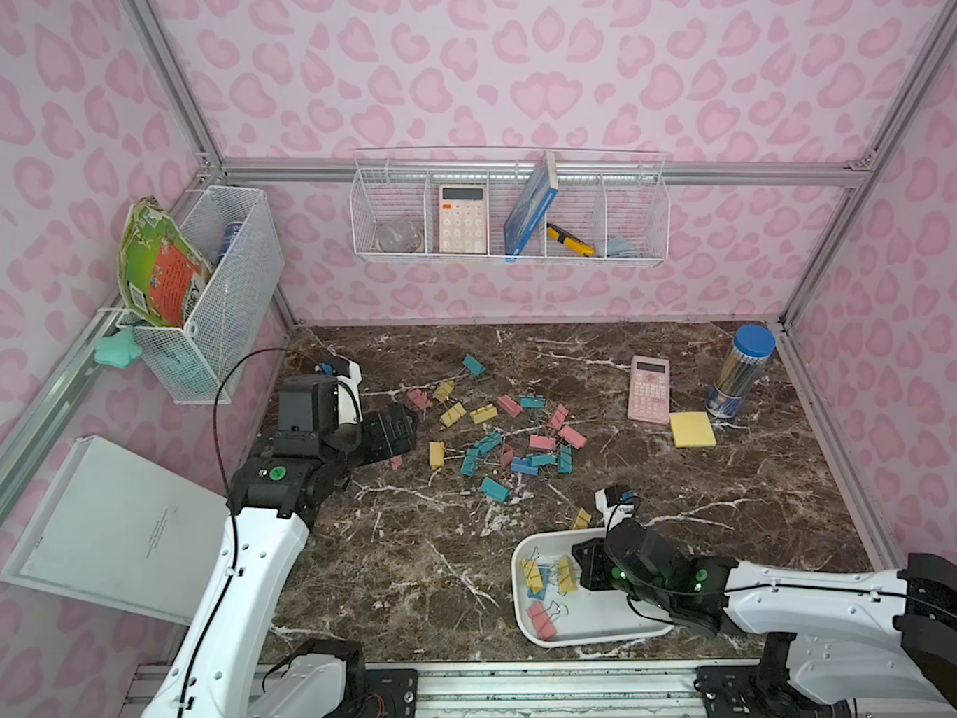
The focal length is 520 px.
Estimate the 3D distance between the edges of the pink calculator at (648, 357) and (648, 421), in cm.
15.9
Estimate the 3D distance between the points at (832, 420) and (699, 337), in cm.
32.2
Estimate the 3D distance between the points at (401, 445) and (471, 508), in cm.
30.2
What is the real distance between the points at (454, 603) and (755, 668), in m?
0.458
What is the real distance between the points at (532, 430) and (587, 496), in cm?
17.1
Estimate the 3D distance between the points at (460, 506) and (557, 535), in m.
0.195
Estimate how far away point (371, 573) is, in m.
0.870
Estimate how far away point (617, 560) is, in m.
0.634
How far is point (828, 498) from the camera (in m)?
0.946
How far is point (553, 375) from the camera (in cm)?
113.6
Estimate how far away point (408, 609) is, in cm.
83.0
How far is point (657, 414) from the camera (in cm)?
104.5
